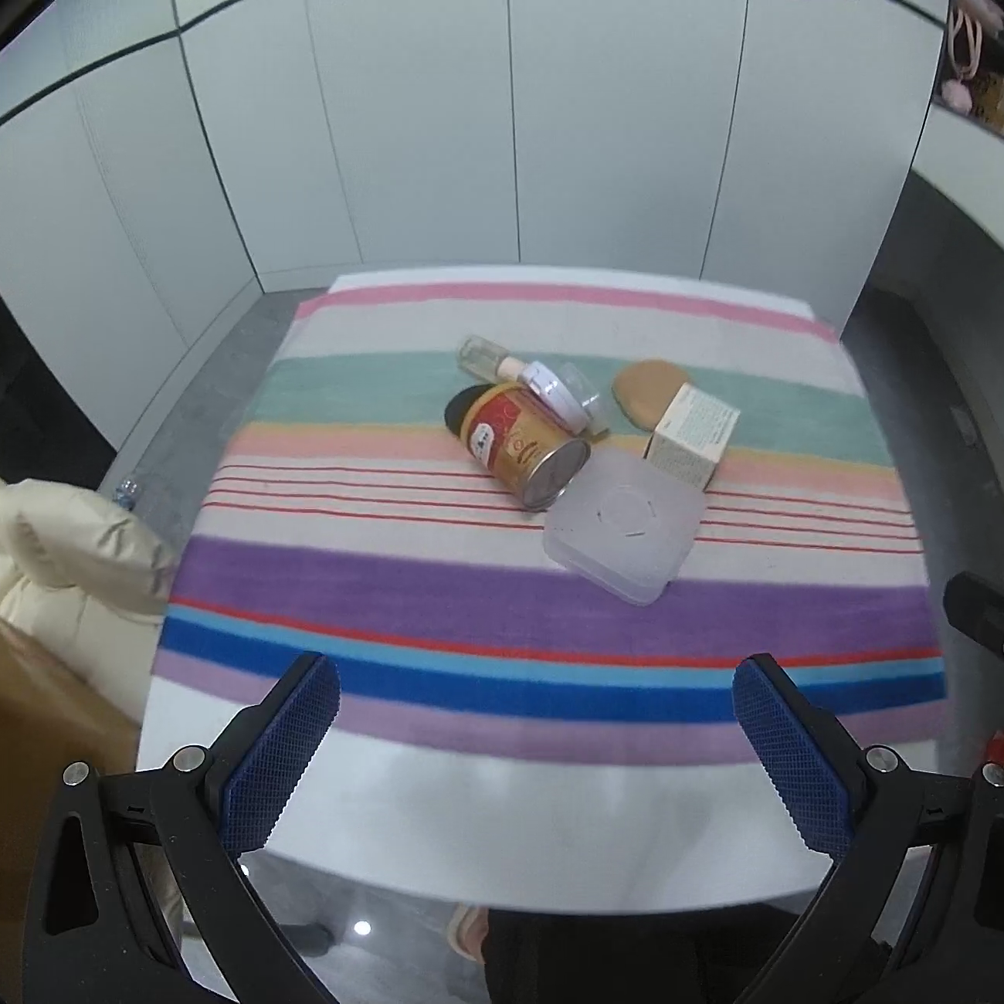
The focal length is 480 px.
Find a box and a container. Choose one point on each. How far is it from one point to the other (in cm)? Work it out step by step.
Box: pixel (690, 437), depth ≈ 26.9 cm
Container: pixel (501, 423), depth ≈ 27.6 cm
Offset across the image ≈ 11.3 cm
Depth offset = 27.6 − 26.9 = 0.7 cm
Straight-line distance = √(offset across the image² + depth offset²) = √(11.3² + 0.7²) = 11.3 cm
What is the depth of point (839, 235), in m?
0.814
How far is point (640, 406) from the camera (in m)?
0.332
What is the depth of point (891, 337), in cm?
115.9
